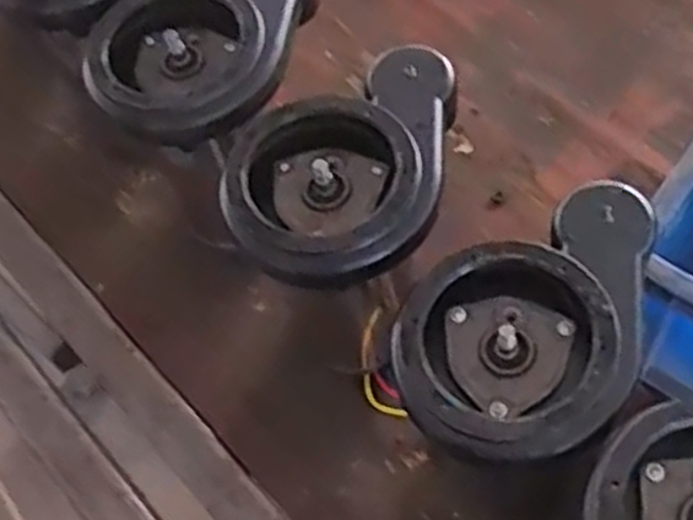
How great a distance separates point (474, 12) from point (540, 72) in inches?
3.95

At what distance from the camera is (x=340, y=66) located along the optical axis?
815 millimetres

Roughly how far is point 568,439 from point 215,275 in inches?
14.38

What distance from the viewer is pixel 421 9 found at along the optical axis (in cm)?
87.0

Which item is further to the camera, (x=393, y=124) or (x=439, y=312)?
(x=393, y=124)

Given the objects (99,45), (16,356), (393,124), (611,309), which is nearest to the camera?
(611,309)

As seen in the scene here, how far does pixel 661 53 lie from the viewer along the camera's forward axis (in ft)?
2.597

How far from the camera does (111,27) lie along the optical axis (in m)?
0.622

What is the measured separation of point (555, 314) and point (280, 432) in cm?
24.8

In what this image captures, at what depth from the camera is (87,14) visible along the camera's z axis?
2.094 feet

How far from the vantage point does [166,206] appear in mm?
765

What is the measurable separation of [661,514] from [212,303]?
39.5 cm

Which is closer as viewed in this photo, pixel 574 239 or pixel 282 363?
pixel 574 239

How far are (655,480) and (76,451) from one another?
0.400 metres

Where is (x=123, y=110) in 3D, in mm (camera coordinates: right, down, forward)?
(-135, -90, 575)

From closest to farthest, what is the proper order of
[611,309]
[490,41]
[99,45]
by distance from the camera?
[611,309] < [99,45] < [490,41]

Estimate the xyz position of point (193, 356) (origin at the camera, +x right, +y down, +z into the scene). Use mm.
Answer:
(-112, 71, 694)

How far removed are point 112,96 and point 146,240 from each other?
0.199 meters

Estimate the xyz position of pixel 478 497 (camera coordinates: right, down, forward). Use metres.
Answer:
(0.087, 0.155, 0.606)

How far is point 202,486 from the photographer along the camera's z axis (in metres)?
0.670

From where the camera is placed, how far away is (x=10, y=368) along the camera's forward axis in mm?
713

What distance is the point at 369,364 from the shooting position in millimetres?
668

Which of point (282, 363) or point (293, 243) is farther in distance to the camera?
point (282, 363)
